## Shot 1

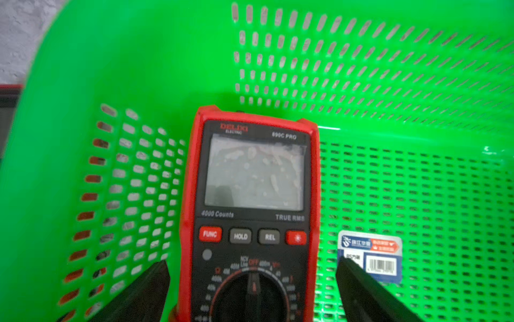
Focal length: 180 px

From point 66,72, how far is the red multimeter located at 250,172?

about 0.08 m

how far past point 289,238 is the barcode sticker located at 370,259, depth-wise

about 0.05 m

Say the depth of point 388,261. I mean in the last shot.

about 0.15 m

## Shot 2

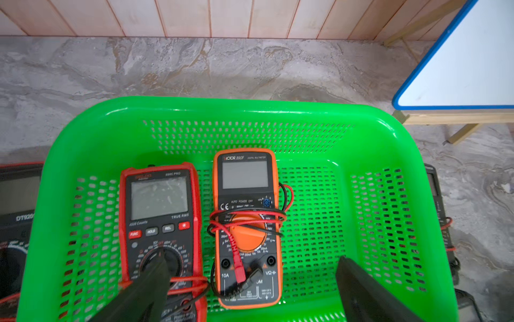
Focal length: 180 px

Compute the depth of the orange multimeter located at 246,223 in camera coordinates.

about 0.19 m

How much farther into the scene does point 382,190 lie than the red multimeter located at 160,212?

about 0.05 m

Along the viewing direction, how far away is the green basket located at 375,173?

about 0.24 m

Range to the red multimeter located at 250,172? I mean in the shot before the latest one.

about 0.10 m

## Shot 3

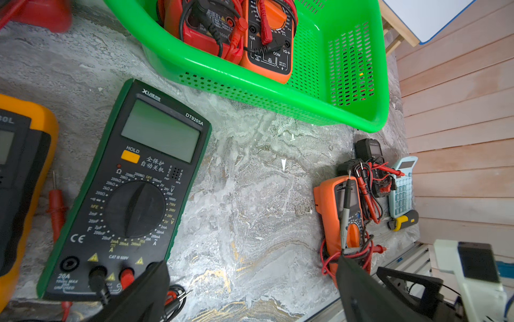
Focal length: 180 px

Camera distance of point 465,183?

about 0.51 m

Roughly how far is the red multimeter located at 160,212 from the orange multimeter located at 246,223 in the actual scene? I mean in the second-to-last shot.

about 0.09 m

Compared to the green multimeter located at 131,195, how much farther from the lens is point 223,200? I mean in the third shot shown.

about 0.08 m

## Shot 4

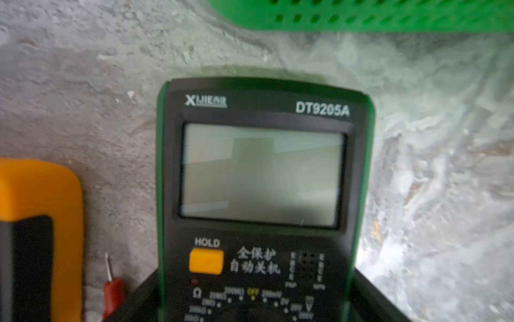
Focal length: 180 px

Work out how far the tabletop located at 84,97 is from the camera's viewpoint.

about 0.09 m

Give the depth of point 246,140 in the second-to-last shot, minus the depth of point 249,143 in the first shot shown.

0.15 m

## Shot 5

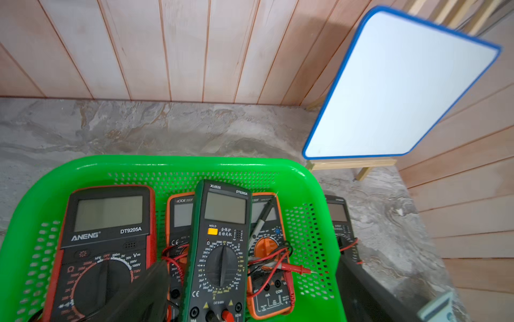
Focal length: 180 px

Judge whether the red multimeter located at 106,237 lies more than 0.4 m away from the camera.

no

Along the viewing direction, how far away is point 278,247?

about 0.28 m

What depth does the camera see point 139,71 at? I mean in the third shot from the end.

about 0.19 m

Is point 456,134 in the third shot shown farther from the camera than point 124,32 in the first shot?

yes

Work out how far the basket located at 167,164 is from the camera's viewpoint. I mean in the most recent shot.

about 0.24 m

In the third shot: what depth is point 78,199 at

about 0.13 m

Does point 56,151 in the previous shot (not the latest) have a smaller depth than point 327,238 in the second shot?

yes

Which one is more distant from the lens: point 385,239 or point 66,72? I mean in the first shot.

point 385,239

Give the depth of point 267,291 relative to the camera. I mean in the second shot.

about 0.20 m

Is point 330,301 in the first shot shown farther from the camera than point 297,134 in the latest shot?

no

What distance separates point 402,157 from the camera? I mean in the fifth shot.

about 0.55 m

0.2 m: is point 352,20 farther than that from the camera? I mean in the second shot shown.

yes

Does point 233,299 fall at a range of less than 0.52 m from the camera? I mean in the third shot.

yes

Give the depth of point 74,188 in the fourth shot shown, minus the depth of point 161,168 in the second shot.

-0.11 m

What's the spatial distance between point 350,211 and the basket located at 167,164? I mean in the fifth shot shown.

about 0.40 m

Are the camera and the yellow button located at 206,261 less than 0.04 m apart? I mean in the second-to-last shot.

no

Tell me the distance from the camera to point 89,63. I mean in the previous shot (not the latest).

about 0.09 m

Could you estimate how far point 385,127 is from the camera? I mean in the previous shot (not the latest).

about 0.09 m

